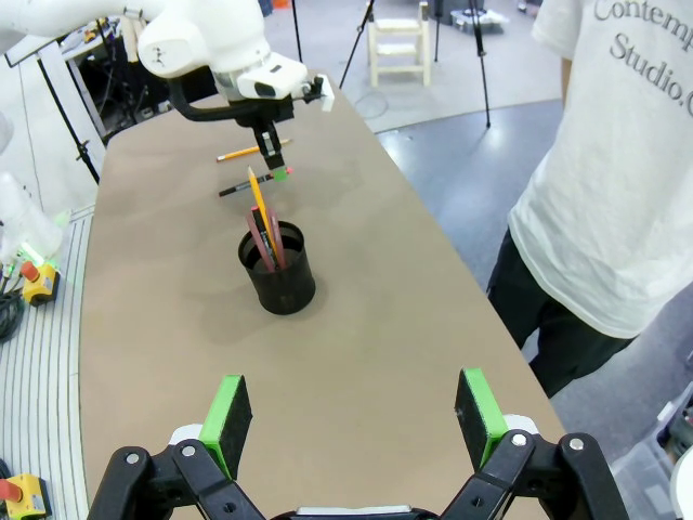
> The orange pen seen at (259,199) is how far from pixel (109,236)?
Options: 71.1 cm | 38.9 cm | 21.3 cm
38.9 cm
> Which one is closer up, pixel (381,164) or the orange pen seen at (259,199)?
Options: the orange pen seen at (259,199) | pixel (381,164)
the orange pen seen at (259,199)
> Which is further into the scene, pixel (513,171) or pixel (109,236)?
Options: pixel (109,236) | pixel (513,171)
pixel (513,171)
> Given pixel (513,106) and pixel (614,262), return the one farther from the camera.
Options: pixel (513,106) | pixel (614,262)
pixel (513,106)
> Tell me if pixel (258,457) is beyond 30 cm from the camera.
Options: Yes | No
Yes
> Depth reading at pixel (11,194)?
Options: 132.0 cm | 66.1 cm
66.1 cm
